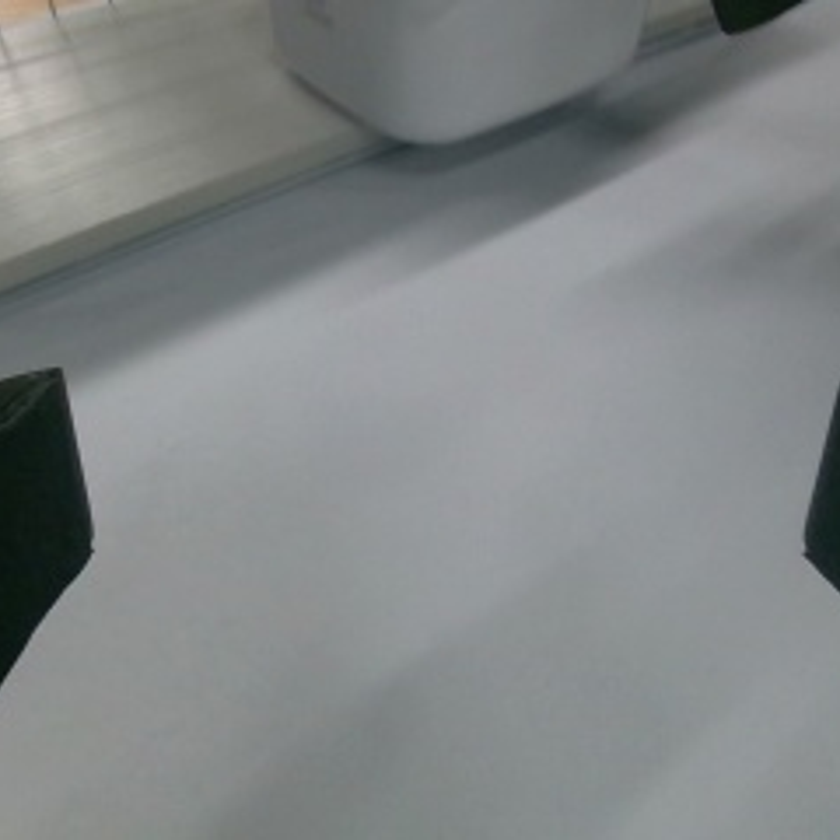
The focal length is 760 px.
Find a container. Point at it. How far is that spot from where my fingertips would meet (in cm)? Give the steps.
Where the fingertips would meet: at (463, 433), depth: about 11.2 cm
Container: at (460, 61), depth: about 23.6 cm
Ahead = object depth - fingertip depth = 23.6 - 11.2 = 12.4 cm
Right of the fingertips: about 1.0 cm
Down from the fingertips: about -11.4 cm
Total distance = sqrt(ahead^2 + right^2 + down^2) = sqrt(12.4^2 + 1.0^2 + (-11.4)^2) = 16.9 cm
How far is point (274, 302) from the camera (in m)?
0.229
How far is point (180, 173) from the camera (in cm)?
24.6
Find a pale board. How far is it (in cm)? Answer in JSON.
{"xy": [57, 159], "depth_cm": 25.1}
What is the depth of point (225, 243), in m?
0.246
